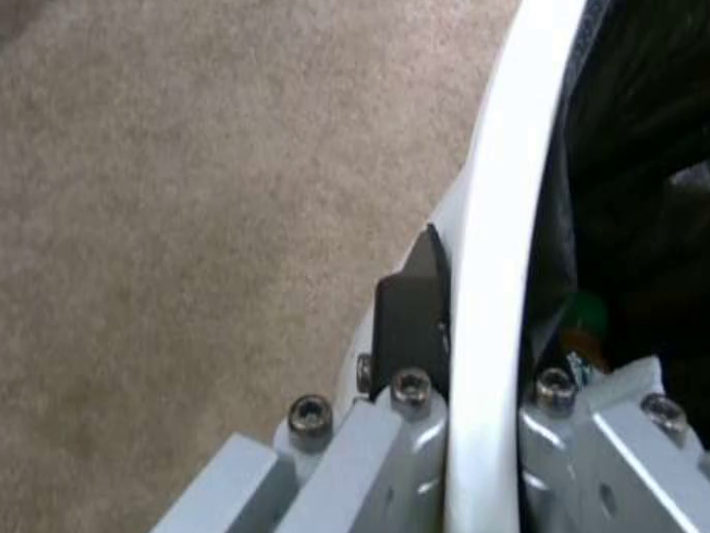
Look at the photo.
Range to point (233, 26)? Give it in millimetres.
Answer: It's 558 mm away.
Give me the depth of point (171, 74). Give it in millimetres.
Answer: 526 mm or so.
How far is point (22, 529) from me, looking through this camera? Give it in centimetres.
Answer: Estimated at 36.7 cm.
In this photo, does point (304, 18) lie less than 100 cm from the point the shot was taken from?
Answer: Yes
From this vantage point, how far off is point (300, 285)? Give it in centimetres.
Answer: I'd say 45.2 cm.
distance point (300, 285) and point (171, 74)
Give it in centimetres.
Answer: I'd say 22.1 cm.
